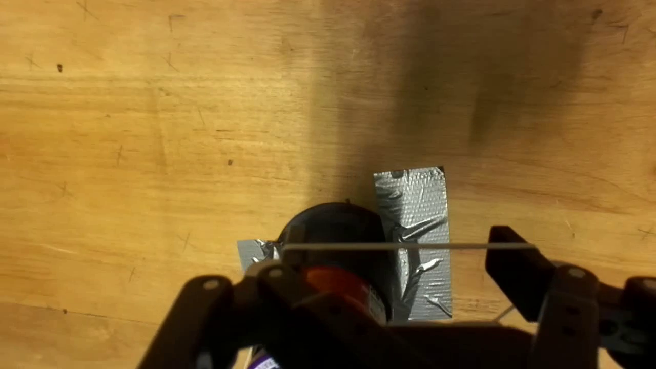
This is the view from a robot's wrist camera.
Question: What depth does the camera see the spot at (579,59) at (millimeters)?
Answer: Maybe 226 millimeters.

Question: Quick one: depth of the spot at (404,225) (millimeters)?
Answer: Roughly 278 millimeters from the viewpoint.

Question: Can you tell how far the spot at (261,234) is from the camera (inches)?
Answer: About 11.8 inches from the camera.

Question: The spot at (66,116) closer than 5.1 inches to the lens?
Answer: No.

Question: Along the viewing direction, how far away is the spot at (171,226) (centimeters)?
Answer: It's roughly 31.0 centimeters from the lens.

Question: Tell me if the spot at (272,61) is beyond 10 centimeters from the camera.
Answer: Yes.

